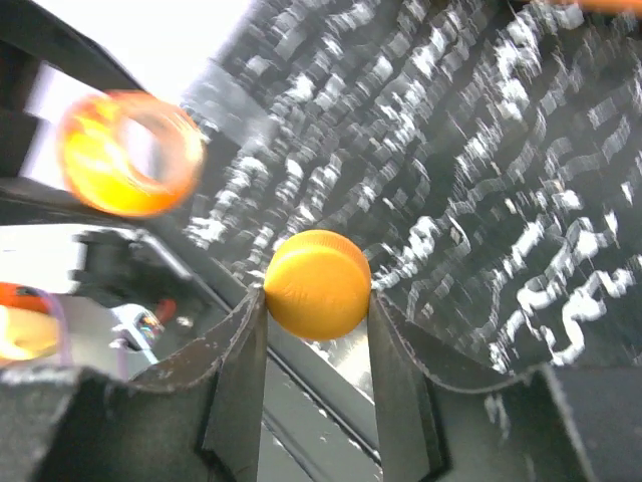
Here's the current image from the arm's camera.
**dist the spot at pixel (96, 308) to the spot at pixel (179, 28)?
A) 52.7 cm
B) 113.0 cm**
A

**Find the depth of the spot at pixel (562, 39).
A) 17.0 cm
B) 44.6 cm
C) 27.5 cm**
B

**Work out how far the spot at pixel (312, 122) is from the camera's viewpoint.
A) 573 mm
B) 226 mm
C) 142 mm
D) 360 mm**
A

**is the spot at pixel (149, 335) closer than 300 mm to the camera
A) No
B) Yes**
A

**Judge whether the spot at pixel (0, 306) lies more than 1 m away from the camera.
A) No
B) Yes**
A

